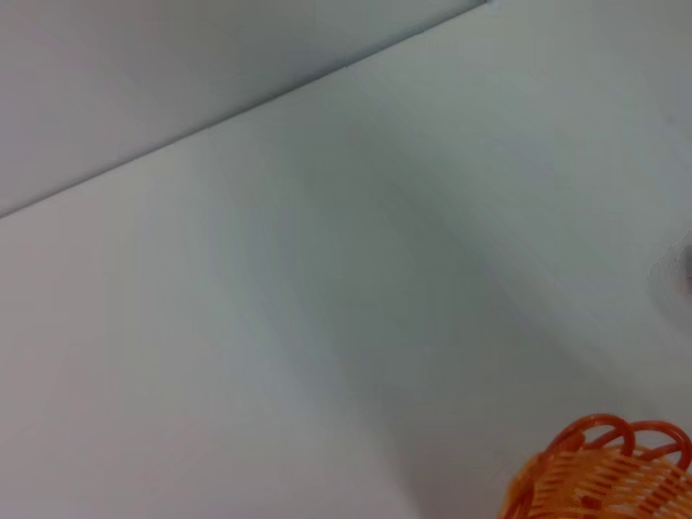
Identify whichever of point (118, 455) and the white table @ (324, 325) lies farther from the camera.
the white table @ (324, 325)
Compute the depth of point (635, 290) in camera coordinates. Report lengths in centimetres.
38.0 centimeters
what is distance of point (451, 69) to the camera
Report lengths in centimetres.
43.4 centimeters
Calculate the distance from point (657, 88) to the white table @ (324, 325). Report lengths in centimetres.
30.5 centimeters
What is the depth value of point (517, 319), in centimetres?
35.6 centimeters
